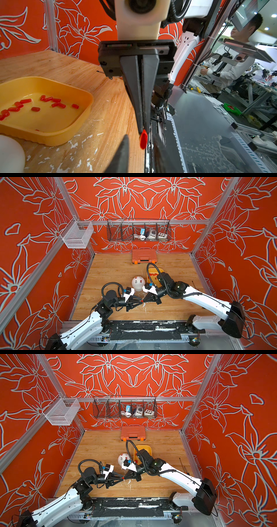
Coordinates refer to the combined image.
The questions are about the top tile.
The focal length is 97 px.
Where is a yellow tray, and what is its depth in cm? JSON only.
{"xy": [83, 95], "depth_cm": 34.7}
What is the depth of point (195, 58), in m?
0.691
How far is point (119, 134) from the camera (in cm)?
31.8
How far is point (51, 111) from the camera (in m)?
0.313
